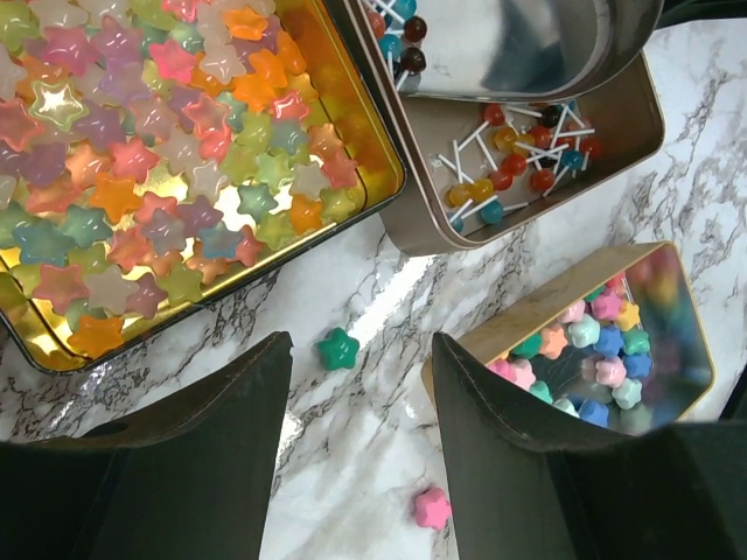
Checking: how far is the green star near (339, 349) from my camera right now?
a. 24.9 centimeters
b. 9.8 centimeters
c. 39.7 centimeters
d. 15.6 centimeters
a
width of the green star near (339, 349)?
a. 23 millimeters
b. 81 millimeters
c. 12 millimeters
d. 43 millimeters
a
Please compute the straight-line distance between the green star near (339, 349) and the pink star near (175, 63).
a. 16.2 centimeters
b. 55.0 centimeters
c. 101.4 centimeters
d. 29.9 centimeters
a
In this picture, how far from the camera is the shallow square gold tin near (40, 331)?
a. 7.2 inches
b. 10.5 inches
a
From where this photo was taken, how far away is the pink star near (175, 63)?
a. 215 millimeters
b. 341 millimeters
a
